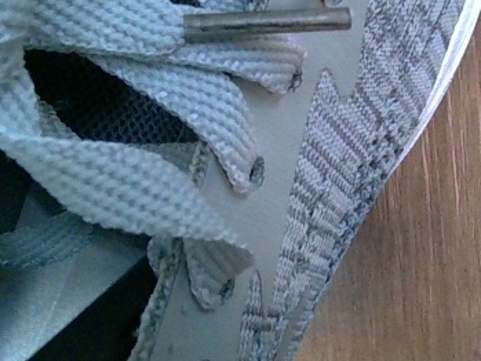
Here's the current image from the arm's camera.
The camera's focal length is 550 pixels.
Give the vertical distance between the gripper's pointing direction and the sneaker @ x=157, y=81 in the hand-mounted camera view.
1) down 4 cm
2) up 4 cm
2) up 4 cm

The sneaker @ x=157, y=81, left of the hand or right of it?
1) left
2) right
1) left

